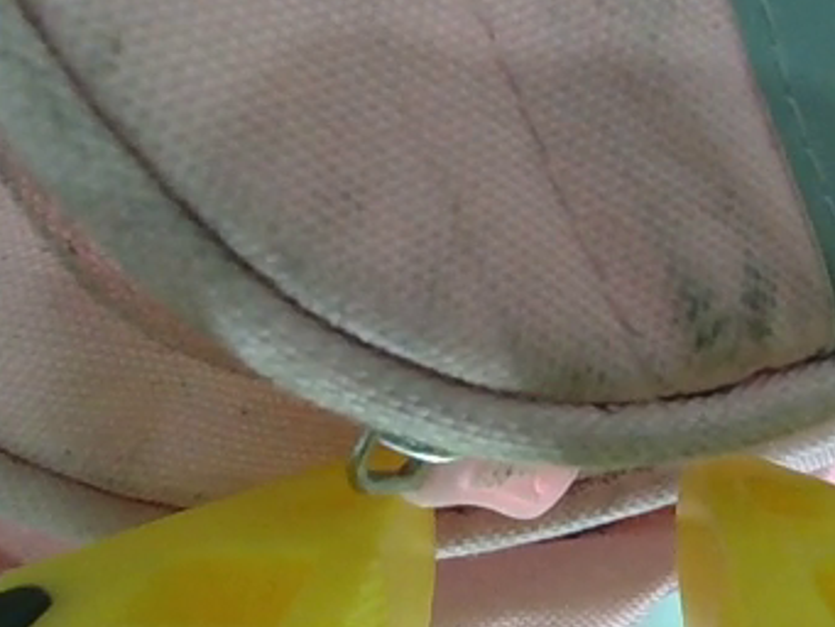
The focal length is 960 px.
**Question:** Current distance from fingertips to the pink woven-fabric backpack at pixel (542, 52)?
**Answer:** The pink woven-fabric backpack at pixel (542, 52) is 47 millimetres away.

